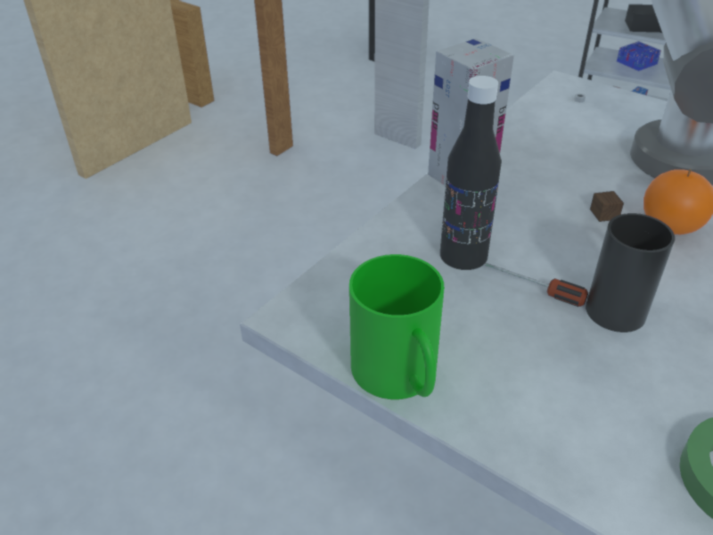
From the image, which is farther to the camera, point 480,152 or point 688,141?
point 688,141

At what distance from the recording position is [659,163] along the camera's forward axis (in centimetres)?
98.4

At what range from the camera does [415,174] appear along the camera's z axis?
8.904ft

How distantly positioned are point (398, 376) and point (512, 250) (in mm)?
285

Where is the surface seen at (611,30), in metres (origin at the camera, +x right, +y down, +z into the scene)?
(0.921, -0.854, 2.530)

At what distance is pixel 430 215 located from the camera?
941 millimetres

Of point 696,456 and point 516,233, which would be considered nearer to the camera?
point 696,456

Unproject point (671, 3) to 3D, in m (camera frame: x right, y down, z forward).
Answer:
(0.390, -0.327, 0.867)

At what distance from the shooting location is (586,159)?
3.428 feet

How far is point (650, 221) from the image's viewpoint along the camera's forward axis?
744 millimetres

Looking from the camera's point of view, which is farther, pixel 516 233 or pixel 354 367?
pixel 516 233

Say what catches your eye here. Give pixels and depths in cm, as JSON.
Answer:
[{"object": "mug", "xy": [628, 271], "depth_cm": 71.8}, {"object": "cube", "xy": [606, 205], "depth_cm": 90.7}]

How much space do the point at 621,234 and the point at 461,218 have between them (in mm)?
175

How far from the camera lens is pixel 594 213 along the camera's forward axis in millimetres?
932

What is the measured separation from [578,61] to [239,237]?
2.056 metres

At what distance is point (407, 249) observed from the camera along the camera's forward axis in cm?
88.6

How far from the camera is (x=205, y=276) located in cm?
226.4

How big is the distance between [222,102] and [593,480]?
2.839m
